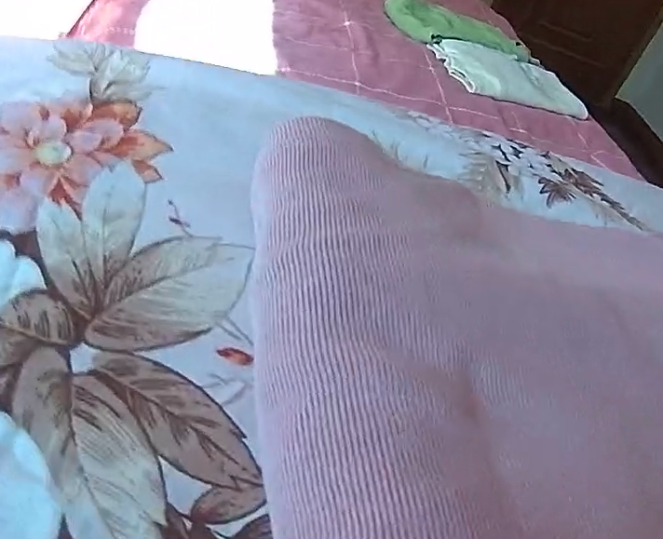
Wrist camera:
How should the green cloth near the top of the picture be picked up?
Pinch it gently through its layers and lift slowly so it keeps its shape and doesn't drag the white cloth beside it.
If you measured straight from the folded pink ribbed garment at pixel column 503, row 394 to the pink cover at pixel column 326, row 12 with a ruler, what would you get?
120.7 centimeters
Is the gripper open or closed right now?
I can't tell, because no part of the gripper is visible in this photo.
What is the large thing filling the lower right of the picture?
Folded pink ribbed fabric
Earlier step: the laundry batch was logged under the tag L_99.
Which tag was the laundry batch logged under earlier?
The laundry batch was logged under the tag L_99.
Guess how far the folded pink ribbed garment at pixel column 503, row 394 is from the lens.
18.4 centimeters
